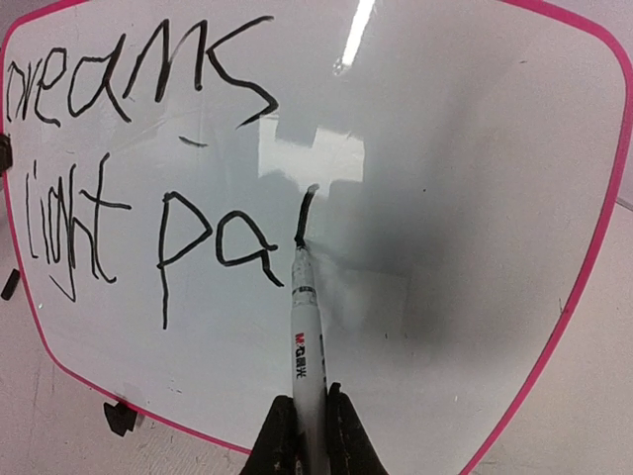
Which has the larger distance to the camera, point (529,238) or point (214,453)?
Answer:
Point (214,453).
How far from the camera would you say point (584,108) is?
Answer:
Approximately 93 millimeters.
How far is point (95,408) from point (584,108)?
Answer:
Approximately 392 millimeters.
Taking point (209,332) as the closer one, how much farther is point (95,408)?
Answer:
Approximately 75 millimeters.
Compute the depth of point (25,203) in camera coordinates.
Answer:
Approximately 172 millimeters.
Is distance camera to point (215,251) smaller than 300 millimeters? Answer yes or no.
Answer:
Yes.
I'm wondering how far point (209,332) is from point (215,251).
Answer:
Approximately 48 millimeters.
